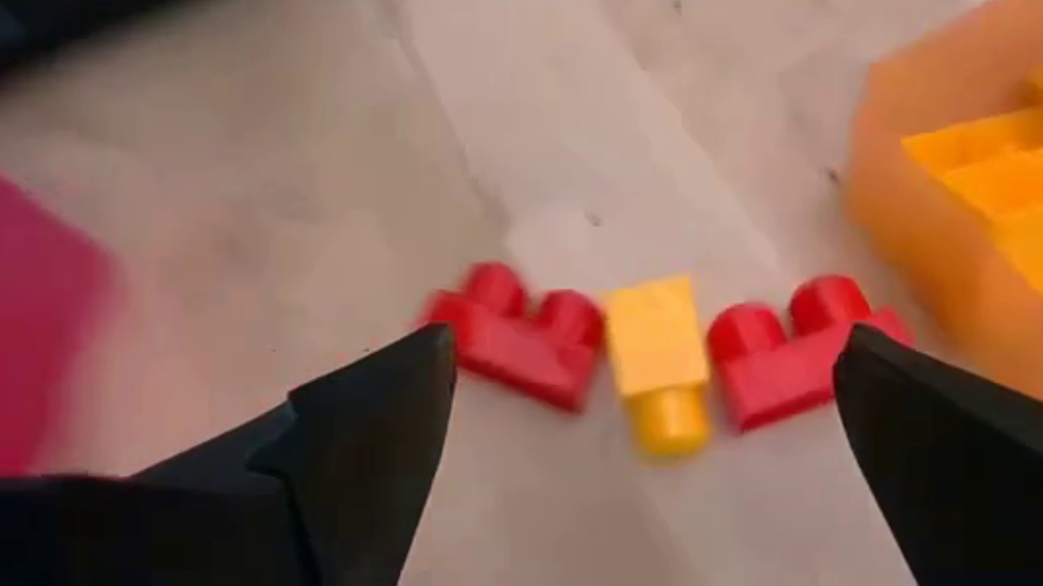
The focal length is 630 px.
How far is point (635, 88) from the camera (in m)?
0.315
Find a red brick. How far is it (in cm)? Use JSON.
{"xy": [516, 333], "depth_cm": 25.4}
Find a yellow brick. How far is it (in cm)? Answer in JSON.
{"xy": [655, 358], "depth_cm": 23.7}
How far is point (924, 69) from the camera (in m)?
0.246
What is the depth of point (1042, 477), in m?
0.063
